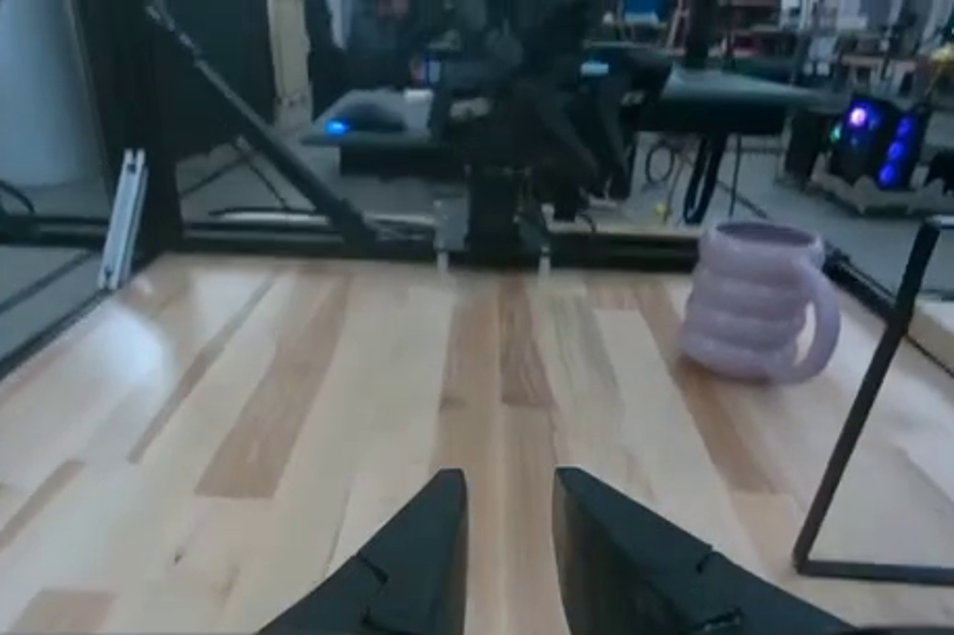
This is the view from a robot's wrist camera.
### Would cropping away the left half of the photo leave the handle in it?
Yes.

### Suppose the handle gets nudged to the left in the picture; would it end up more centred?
Yes.

